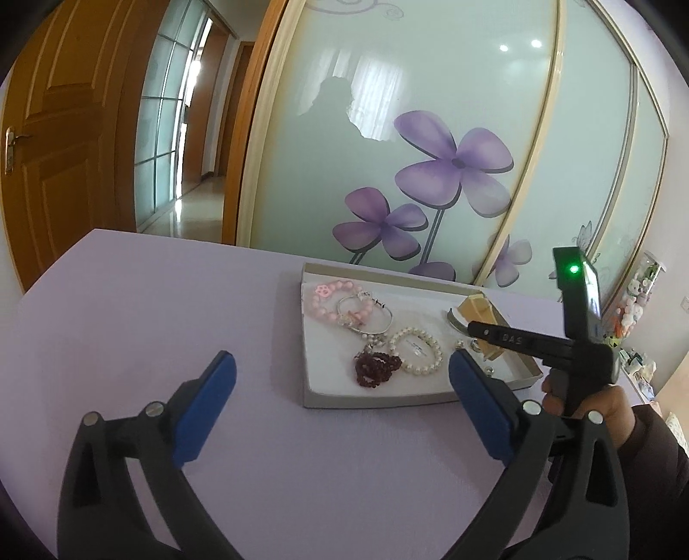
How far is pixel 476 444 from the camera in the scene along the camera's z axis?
0.192 meters

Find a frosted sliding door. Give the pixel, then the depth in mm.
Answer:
[431,129], 602 mm

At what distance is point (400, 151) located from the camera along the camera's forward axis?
0.633 metres

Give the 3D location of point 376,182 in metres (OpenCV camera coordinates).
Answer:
(0.089, -0.267, 0.675)

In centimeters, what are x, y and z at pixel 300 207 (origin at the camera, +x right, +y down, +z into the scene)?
(-11.6, -20.0, 69.1)

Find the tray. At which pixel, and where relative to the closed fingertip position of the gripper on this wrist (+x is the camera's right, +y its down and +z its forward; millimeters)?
(370, 399), offset (22, 59, 64)

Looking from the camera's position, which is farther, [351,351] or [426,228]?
[426,228]

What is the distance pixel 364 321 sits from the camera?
11.98 inches

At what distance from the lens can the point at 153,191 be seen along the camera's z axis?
1734 millimetres

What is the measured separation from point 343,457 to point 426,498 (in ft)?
0.247

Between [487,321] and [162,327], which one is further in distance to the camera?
[487,321]

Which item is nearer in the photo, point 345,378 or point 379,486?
point 379,486

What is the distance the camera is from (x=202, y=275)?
0.977 feet

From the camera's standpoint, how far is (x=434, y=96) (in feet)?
1.791

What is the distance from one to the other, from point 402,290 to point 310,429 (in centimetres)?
24.5

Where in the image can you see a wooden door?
(56, 129)

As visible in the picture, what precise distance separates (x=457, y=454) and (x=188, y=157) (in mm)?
3657

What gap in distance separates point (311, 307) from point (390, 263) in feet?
1.892

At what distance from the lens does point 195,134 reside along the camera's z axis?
2536mm

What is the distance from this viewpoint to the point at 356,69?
493 mm
